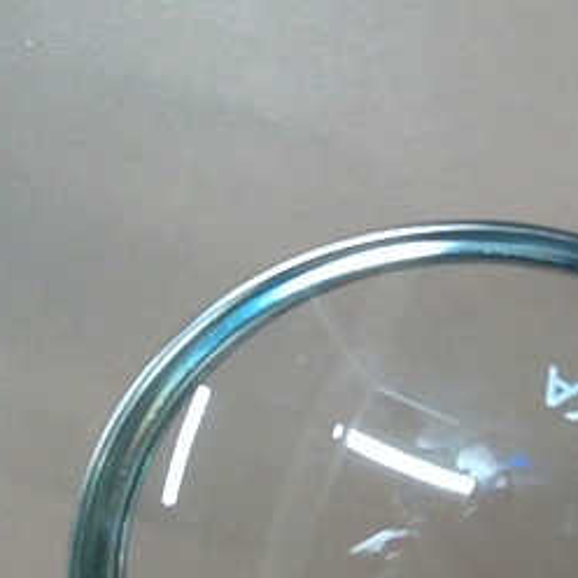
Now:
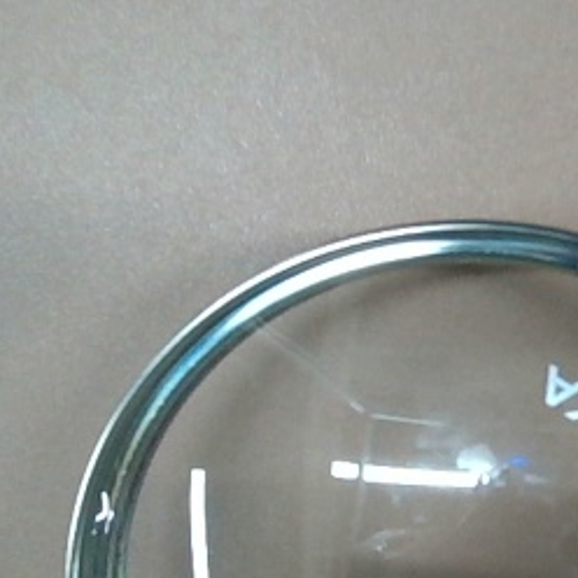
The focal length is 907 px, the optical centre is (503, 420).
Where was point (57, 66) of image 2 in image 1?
[137, 109]
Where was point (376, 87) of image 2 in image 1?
[307, 178]
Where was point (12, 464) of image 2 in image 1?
[48, 312]
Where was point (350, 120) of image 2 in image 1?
[288, 190]
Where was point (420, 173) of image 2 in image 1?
[318, 229]
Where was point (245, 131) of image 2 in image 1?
[230, 177]
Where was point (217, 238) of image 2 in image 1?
[199, 228]
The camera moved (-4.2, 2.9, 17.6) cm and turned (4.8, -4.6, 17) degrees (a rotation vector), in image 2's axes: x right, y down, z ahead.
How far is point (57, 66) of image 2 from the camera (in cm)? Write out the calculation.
In image 1: (137, 109)
Lens distortion: too large to triangulate
Depth: about 19.9 cm
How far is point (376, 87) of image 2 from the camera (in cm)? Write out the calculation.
In image 1: (307, 178)
Lens distortion: small
Without the rotation = (307, 178) rotated by (-4.8, 4.6, -17) degrees = (335, 315)
Shift in y = 315 - 87 = 228 px
Pixels from centre = 315 - 420 = -105 px
Depth = (focal length * move down - pixels from centre * move ahead) / shift = (907 * 2.9 - (-105) * 17.6) / 228 = (2630.3 - (-1848)) / 228 = 4478.3 / 228 = 19.6 cm
